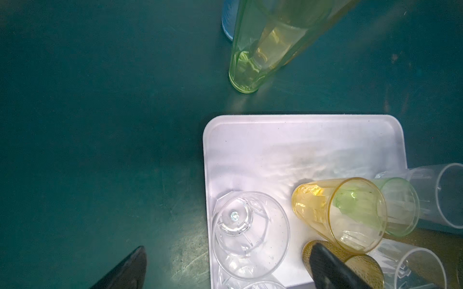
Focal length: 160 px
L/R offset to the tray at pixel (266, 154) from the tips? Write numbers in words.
right seven centimetres

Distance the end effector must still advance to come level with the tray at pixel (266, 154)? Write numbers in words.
eighteen centimetres

